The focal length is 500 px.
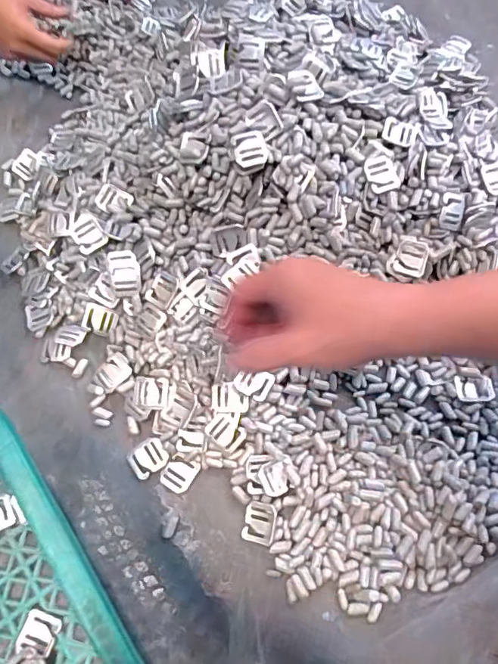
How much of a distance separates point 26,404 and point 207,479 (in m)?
0.195

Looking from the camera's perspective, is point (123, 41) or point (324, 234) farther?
point (123, 41)

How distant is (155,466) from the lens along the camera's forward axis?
1.547 ft

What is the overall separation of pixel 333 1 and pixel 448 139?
0.230 m

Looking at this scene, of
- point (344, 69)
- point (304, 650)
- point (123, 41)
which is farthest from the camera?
point (123, 41)

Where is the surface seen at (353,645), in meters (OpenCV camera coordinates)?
(0.084, 0.253, 0.401)

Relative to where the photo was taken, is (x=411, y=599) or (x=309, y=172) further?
(x=309, y=172)

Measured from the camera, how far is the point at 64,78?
0.676m

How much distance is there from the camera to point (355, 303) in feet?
0.834

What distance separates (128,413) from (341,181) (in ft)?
1.016

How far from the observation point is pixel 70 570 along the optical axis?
29.8cm

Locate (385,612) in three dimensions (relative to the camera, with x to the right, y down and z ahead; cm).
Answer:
(11.4, 23.4, 41.5)

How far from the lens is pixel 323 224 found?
47.8 centimetres

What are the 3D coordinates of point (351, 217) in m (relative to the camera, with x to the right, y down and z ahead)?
(0.102, -0.114, 0.492)

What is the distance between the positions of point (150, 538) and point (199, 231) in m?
0.298

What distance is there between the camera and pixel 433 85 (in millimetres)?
560

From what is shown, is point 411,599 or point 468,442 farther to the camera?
point 468,442

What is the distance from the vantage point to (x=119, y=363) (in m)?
0.508

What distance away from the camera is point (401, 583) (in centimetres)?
42.2

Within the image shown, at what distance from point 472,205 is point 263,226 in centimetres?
21.8

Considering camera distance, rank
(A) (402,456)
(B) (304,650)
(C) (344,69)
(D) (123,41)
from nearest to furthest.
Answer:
(B) (304,650) < (A) (402,456) < (C) (344,69) < (D) (123,41)

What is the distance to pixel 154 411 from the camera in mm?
486

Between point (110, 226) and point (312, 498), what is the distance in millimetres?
337
